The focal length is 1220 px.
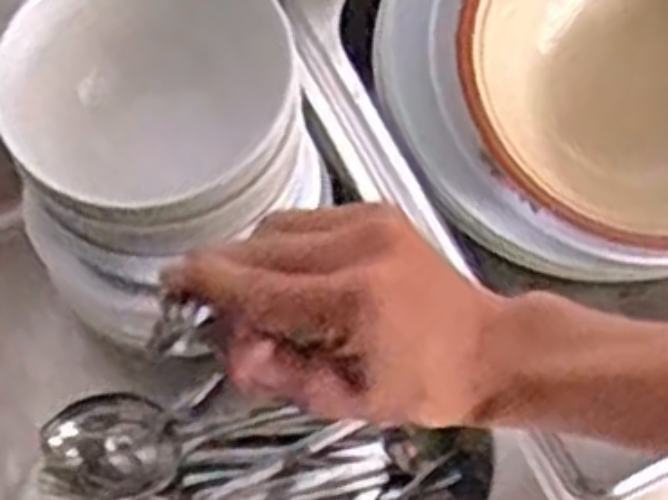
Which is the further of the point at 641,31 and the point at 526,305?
the point at 641,31

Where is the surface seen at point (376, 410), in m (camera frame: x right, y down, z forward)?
(0.015, 0.057, 0.436)

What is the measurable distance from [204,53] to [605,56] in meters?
0.188

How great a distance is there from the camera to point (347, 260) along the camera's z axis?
41.1 centimetres

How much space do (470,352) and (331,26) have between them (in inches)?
10.30

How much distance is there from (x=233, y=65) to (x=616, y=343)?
22.7cm

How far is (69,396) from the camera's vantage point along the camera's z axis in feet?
2.047

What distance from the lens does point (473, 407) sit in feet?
1.436

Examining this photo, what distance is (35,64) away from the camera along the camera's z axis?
1.715 ft

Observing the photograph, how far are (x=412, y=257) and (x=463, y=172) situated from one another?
167mm

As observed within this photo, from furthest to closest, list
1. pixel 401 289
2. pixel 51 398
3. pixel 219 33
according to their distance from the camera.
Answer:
pixel 51 398 > pixel 219 33 > pixel 401 289

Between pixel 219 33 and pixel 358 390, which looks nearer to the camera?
pixel 358 390

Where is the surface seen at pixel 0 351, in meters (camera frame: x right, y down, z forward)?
(-0.168, 0.051, 0.627)

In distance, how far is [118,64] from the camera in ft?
1.781

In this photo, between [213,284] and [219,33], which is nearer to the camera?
[213,284]

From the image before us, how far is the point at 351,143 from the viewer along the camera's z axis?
1.997 ft

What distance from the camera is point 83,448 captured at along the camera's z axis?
567mm

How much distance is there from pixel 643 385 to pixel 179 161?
23.6cm

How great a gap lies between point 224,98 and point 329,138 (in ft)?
0.217

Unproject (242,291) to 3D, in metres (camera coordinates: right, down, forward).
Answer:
(-0.031, 0.014, 0.425)

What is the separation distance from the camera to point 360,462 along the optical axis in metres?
0.579

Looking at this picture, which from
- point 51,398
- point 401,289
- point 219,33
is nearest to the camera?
point 401,289

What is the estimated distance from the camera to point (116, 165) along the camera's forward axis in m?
0.541
